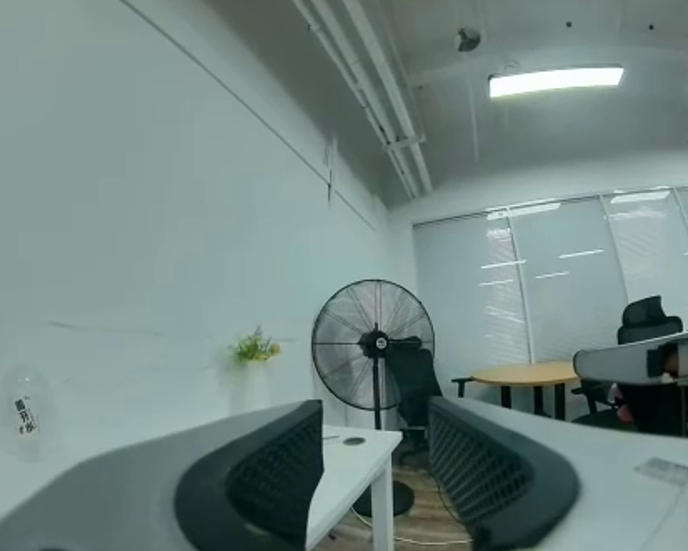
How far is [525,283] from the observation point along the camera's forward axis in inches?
82.67

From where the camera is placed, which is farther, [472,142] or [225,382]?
[472,142]

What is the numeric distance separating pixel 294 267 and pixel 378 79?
4.843 feet

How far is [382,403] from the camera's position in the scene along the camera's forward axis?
1438mm

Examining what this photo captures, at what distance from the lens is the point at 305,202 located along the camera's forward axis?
1.483 meters

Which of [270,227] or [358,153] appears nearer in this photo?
[270,227]

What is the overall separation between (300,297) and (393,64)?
5.806 ft

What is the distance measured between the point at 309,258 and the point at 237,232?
0.502 m

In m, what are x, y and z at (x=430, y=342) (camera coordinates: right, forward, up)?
(0.542, 1.491, -0.422)

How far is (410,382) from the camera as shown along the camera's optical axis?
1.962 metres

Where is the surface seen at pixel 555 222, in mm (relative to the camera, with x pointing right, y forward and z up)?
(2148, 2043, 568)

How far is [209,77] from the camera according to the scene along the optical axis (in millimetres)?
895

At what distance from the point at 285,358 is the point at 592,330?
8.697 feet

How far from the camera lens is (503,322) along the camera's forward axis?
84.11 inches

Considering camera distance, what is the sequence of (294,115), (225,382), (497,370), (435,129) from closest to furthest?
(225,382) < (294,115) < (497,370) < (435,129)

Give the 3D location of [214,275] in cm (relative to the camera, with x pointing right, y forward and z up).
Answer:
(-48.4, 89.5, 0.2)

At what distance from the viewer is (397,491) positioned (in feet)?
4.211

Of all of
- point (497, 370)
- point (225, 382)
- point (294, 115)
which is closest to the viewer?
point (225, 382)

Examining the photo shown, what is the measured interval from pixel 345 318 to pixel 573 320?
217.8 centimetres

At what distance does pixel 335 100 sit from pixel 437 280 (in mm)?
2058

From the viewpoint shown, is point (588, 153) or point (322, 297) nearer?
point (322, 297)

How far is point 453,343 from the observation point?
2.327 meters

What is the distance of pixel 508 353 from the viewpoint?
2046 millimetres
